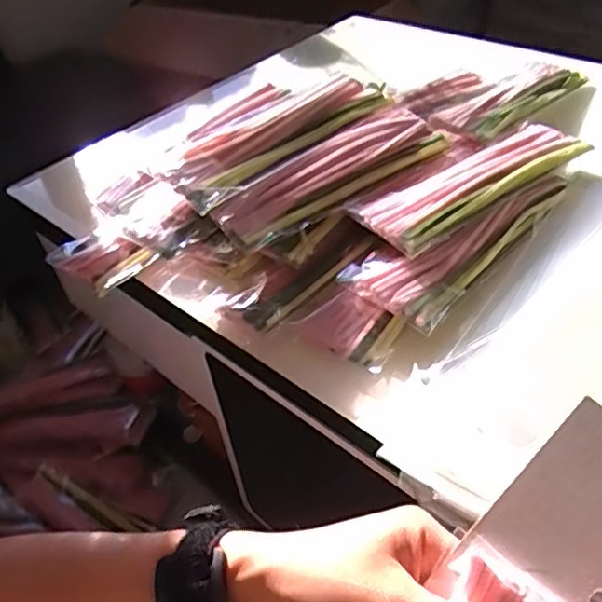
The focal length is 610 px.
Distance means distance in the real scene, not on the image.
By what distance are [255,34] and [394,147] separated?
95.3cm

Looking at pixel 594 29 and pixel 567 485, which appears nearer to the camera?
pixel 567 485

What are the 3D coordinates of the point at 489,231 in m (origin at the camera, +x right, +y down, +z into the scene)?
(0.193, -0.071, 0.618)

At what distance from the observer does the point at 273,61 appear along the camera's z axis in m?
1.09

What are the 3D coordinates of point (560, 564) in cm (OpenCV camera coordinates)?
(10.8, 11.0, 25.3)

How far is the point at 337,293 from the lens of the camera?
1.921 ft

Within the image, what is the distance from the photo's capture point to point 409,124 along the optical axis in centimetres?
72.9

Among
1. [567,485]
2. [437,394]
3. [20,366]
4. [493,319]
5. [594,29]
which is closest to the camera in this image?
[567,485]

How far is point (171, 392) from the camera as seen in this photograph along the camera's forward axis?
103.6 cm

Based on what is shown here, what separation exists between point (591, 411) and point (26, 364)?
1251 mm

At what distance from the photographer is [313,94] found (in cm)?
72.1

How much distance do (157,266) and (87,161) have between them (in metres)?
0.52

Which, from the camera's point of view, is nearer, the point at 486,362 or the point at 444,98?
the point at 486,362

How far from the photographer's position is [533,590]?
25.5 centimetres

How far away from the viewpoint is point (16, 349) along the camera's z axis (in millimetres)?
1270

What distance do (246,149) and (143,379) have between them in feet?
1.88

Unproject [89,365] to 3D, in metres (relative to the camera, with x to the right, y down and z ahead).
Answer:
(-0.378, 0.116, 1.085)

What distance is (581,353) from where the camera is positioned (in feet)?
1.65

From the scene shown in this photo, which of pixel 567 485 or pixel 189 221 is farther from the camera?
pixel 189 221

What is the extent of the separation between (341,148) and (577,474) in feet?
1.61

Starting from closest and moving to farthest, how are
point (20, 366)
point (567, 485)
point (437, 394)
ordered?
point (567, 485), point (437, 394), point (20, 366)

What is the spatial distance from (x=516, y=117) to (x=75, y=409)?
857 millimetres

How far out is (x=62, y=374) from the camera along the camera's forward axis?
1090 mm
